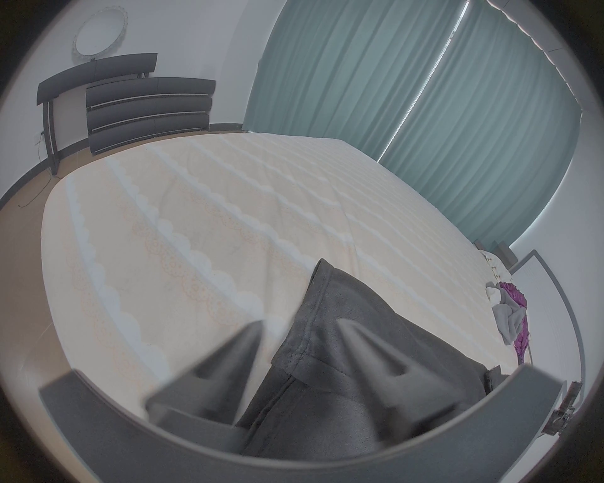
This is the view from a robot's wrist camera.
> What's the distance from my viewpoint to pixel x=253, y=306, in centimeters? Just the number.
12.4
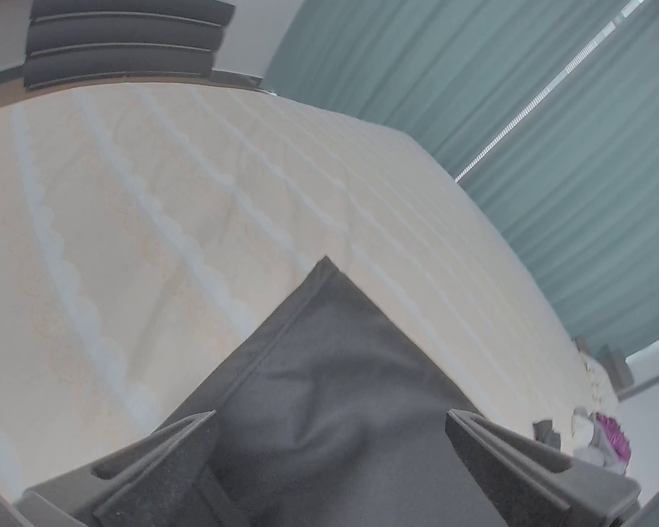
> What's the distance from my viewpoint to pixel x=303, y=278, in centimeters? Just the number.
20.1
